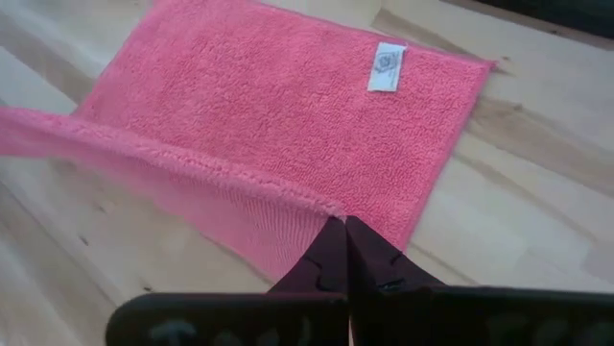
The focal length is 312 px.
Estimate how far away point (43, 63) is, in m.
0.324
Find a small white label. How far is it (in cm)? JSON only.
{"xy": [386, 66], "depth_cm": 22.5}
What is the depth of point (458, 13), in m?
0.224
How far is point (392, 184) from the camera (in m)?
0.200
